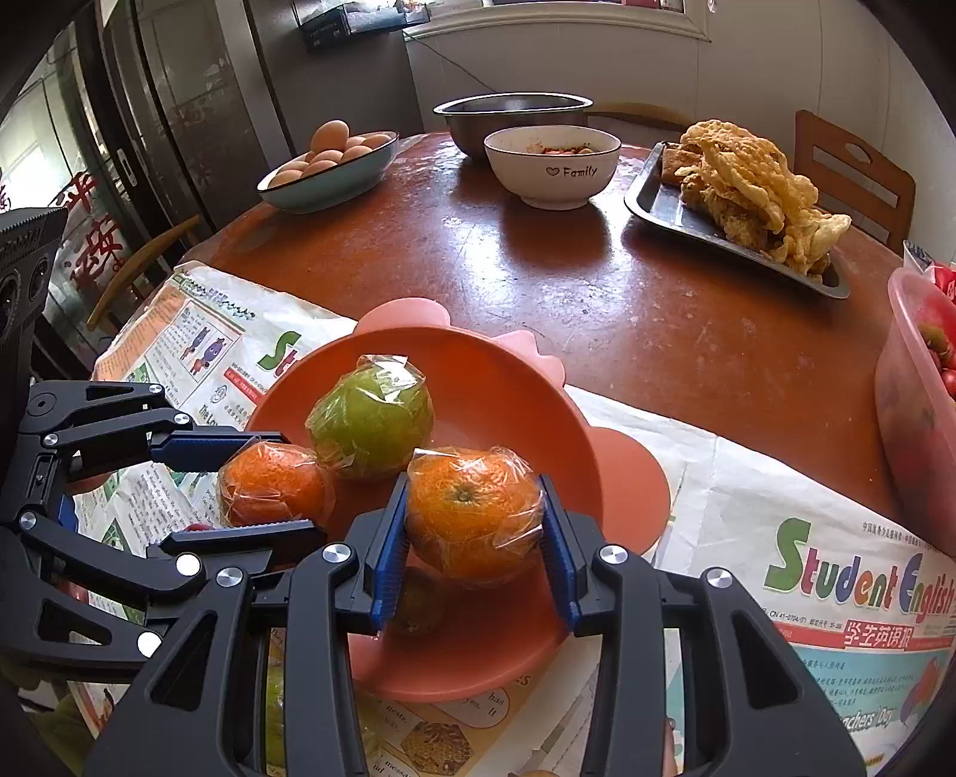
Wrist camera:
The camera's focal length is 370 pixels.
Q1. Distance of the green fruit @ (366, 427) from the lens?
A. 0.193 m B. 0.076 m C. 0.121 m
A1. C.

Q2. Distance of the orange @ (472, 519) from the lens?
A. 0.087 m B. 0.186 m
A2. A.

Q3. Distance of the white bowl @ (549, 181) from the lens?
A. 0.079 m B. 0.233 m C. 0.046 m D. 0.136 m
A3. B.

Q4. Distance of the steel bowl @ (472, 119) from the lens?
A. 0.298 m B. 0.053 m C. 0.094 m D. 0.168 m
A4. A.

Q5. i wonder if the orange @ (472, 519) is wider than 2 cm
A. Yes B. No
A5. A.

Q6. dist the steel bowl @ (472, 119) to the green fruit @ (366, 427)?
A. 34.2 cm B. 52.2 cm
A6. A.

